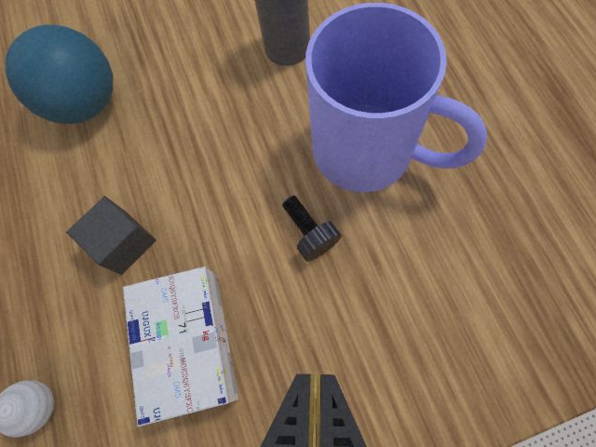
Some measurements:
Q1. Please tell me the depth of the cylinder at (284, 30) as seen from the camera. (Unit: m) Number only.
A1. 0.301

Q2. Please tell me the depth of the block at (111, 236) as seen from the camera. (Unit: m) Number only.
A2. 0.267

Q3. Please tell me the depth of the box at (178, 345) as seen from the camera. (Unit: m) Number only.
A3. 0.246

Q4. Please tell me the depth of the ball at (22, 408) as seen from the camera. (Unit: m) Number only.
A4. 0.243

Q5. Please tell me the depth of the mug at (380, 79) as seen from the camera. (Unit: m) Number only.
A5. 0.287

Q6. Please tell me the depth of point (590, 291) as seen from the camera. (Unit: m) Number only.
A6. 0.267

